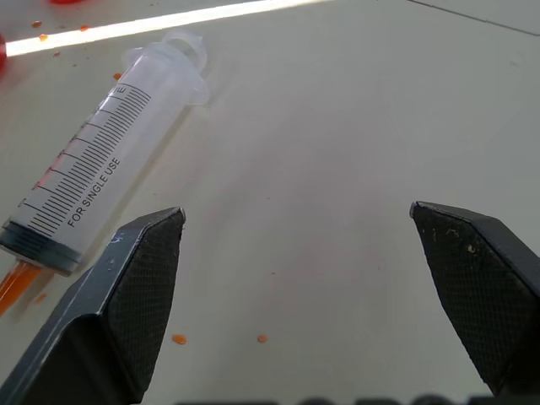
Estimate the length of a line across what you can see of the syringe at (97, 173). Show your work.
Physical size ≈ 3.7 cm
Edge pixels: (65, 148), (123, 194)
Size in pixels = √((123 − 65)² + (194 − 148)²) = 74 px
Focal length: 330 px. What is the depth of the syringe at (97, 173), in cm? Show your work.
Distance from the camera = focal length × physical size / size in pixels = 330 × 3.7 / 74 = 16.5 cm
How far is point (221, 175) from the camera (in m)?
0.19
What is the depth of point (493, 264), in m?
0.07
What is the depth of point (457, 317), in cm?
7.9
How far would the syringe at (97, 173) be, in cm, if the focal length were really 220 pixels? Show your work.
Distance from the camera = focal length × physical size / size in pixels = 220 × 3.7 / 74 = 11.0 cm
